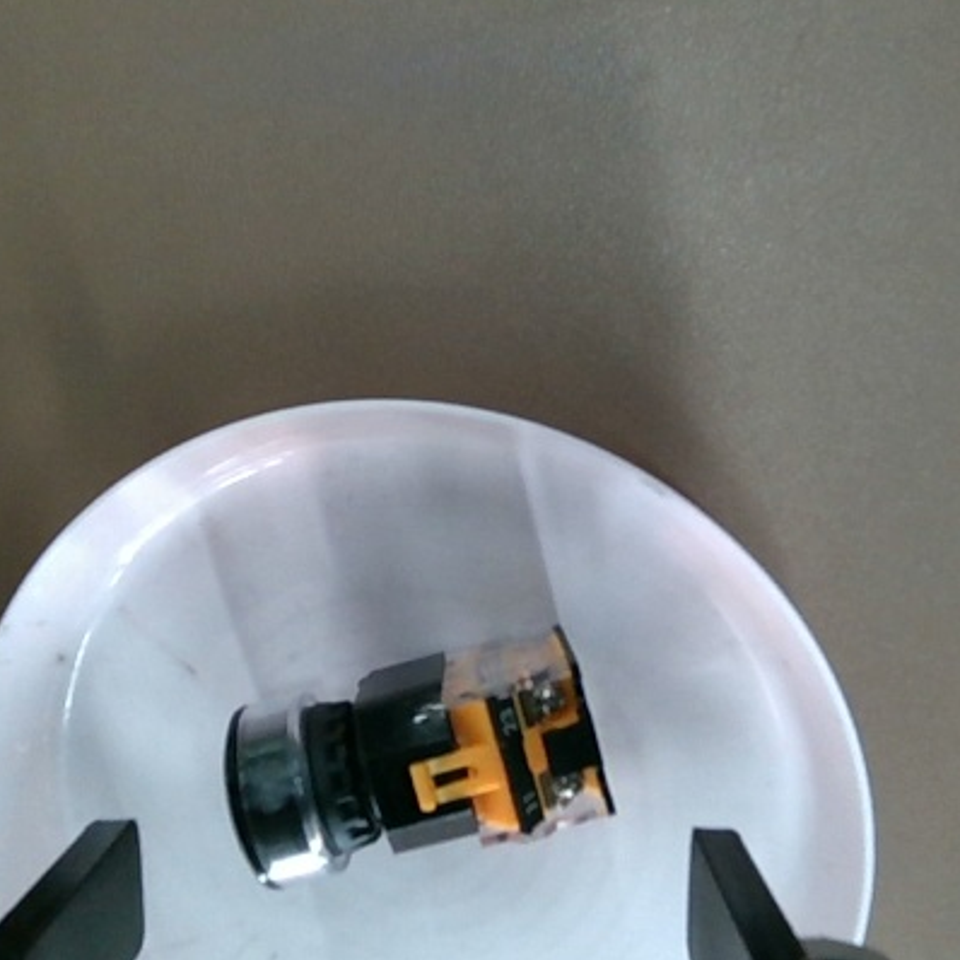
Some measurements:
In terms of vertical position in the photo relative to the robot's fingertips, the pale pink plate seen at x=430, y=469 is further up.
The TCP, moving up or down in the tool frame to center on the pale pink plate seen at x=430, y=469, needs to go 7 cm up.
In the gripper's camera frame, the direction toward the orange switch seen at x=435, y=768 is up.
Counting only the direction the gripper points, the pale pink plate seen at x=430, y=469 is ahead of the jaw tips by 3 cm.
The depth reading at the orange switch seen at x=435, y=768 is 16 cm.
